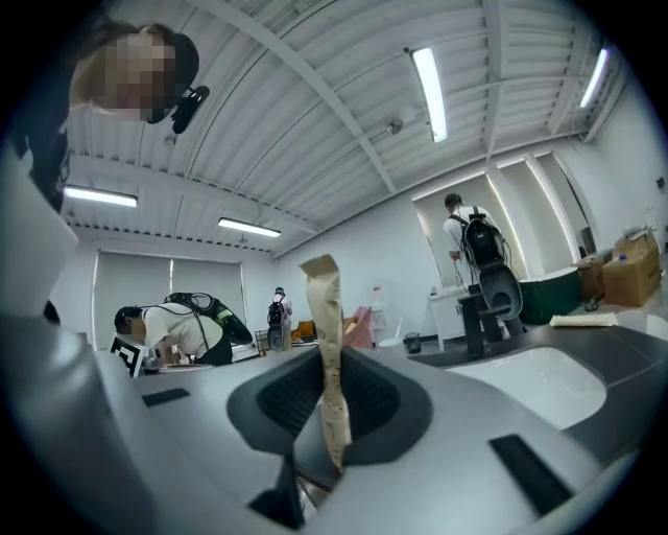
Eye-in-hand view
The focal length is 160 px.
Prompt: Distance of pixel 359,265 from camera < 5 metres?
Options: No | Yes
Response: Yes

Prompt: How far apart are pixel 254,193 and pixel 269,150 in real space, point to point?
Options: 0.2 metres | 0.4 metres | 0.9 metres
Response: 0.9 metres

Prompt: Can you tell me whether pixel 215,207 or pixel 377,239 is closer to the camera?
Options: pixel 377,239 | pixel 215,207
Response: pixel 215,207

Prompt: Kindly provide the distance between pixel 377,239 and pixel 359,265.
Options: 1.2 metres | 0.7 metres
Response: 0.7 metres

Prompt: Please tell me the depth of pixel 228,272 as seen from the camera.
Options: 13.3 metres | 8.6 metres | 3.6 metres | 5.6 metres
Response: 3.6 metres

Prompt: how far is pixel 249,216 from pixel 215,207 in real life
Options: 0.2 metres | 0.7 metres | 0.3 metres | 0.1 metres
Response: 0.7 metres

